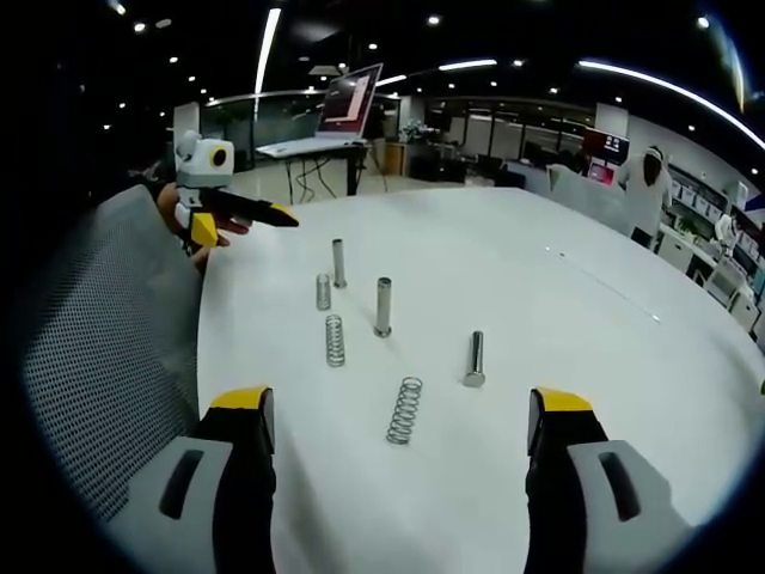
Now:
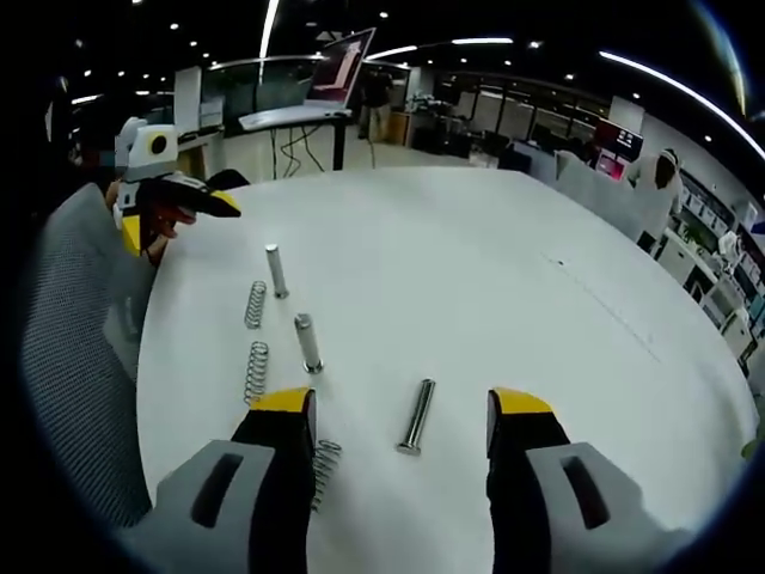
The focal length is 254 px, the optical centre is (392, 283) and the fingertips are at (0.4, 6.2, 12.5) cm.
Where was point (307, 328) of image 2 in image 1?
[387, 289]
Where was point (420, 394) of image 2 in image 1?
[473, 341]
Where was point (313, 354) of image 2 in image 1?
[386, 318]
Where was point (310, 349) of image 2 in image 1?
[385, 312]
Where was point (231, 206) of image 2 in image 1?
[290, 216]
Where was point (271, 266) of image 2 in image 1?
[335, 256]
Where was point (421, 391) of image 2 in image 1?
[474, 339]
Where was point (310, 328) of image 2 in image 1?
[390, 288]
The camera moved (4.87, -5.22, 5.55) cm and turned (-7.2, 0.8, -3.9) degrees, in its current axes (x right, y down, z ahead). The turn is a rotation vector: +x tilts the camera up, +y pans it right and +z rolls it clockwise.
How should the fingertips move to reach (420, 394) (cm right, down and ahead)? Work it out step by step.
Same point in image 1: (473, 341)
Lens distortion: small
Corrected for the turn = (473, 341) rotated by (7.2, -0.8, 3.9) degrees = (464, 313)
Shift in y = 313 - 394 = -81 px
Pixels from centre = 313 - 283 = 30 px
Depth = (focal length * move down - pixels from centre * move ahead) / shift = (254 * (-5.22) - 30 * 5.55) / (-81) = (-1325.88 - 166.5) / (-81) = -1492.38 / (-81) = 18.4 cm
Right of the camera: about 2.2 cm
Down from the camera: about 8.7 cm
From the fingertips = (right, down, depth) - fingertips = (2.2, 8.7, 18.4) - (0.4, 6.2, 12.5) = (1.8, 2.5, 5.9) cm
Between the fingers? no
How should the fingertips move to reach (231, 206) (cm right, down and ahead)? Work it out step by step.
Same point in image 1: (290, 216)
Lens distortion: too large to triangulate
Depth: about 24.1 cm
Right of the camera: about -18.6 cm
Down from the camera: about -8.9 cm
From the fingertips = (right, down, depth) - fingertips = (-18.6, -8.9, 24.1) - (0.4, 6.2, 12.5) = (-19.0, -15.1, 11.6) cm
Between the fingers? no
